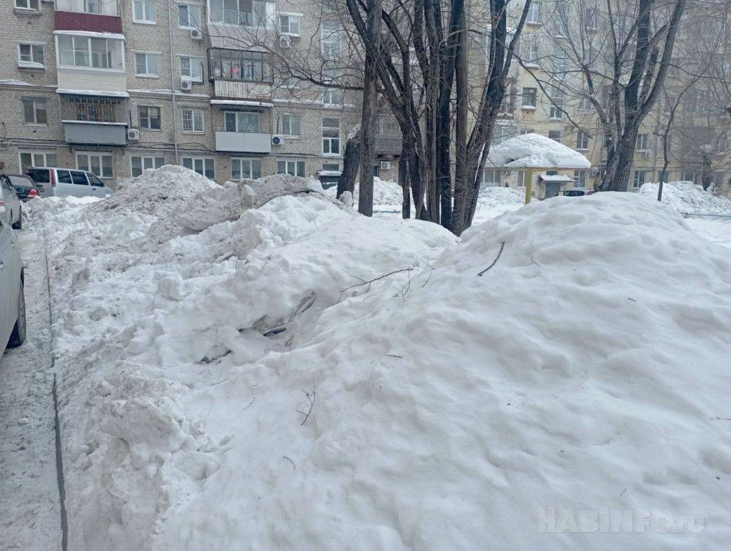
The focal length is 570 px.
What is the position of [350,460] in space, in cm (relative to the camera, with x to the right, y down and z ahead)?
(-6, 80, 246)

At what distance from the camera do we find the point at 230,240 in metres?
7.42

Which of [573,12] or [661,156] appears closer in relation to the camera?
[573,12]

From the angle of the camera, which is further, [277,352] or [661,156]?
[661,156]

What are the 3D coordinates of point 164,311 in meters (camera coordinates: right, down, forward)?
(-1.78, 0.32, 5.04)

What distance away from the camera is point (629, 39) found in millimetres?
11445

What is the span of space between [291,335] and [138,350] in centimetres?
127

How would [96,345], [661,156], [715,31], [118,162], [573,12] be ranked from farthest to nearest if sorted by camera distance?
[661,156], [118,162], [573,12], [715,31], [96,345]

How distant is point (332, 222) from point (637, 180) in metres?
44.3

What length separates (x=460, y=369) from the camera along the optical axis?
105 inches

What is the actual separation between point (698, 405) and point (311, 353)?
2045mm

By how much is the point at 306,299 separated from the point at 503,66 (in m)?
6.07

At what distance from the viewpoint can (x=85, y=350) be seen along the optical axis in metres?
5.21

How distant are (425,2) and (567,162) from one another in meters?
9.35

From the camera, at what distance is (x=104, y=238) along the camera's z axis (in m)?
10.4

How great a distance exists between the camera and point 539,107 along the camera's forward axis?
42375mm

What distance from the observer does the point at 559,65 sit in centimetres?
1652

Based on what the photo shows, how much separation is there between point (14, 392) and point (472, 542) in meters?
4.07

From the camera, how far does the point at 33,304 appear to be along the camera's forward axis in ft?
24.0

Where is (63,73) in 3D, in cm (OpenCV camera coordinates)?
(-1691, -1131, 3200)

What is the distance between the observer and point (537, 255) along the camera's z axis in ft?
10.8

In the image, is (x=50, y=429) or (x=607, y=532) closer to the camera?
(x=607, y=532)

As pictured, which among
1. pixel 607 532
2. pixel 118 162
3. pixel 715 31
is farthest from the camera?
pixel 118 162
